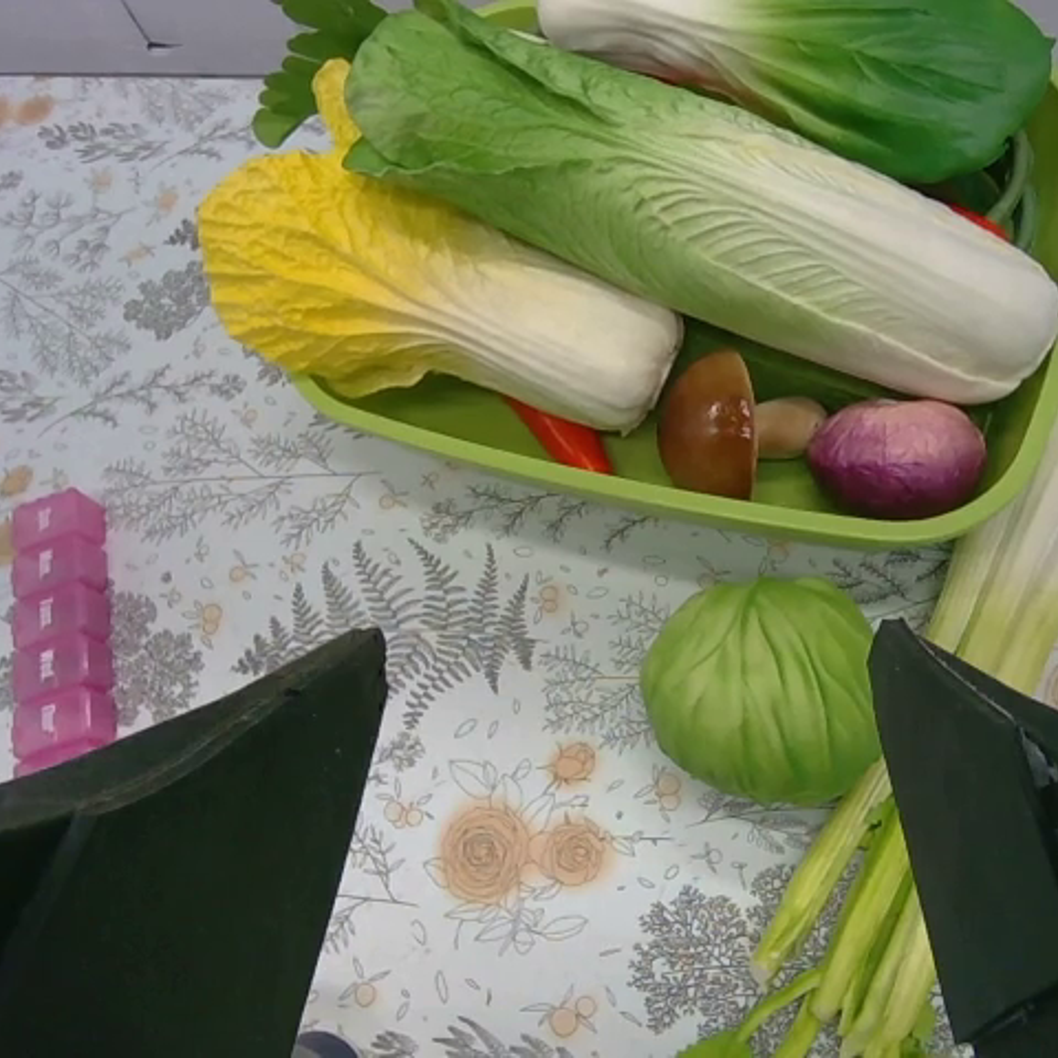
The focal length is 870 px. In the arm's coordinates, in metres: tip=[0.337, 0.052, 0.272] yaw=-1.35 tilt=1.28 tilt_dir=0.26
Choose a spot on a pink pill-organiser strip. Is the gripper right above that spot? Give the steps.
Pink pill-organiser strip: at (65, 673)
Going straight down, the gripper lands at: (714, 810)
Offset right in the image ≈ -0.316 m
Offset up in the image ≈ 0.065 m
Image right, in the arm's axes = (cos(yaw), sin(yaw)) = (cos(-1.35), sin(-1.35)) = (0.219, -0.976)
Image up, in the arm's axes = (-sin(yaw), cos(yaw)) = (0.976, 0.219)
Move = offset right × image right + offset up × image up = -0.316 × (0.219, -0.976) + 0.065 × (0.976, 0.219) = (-0.006, 0.323) m
Target = tip + move = (0.337, 0.052) + (-0.006, 0.323) = (0.331, 0.375) m
Length of the move = √((-0.006)² + 0.323²) = 0.323 m
Lined up (within 0.02 m)? 0.323 ≥ 0.02, so no
